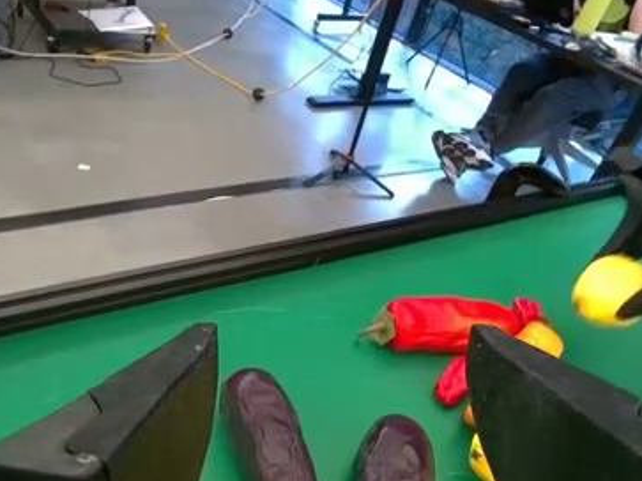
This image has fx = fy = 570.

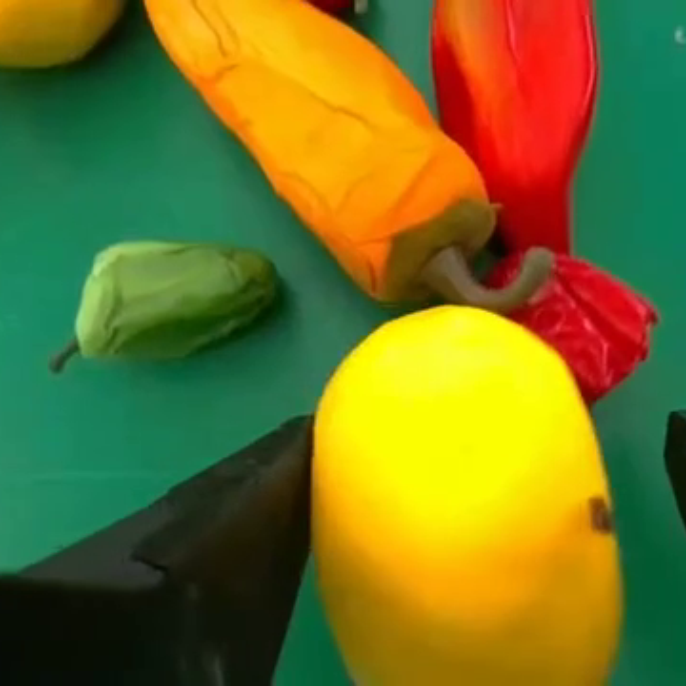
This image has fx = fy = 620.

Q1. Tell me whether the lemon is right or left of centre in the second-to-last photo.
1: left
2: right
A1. 2: right

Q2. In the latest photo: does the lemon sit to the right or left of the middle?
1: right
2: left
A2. 1: right

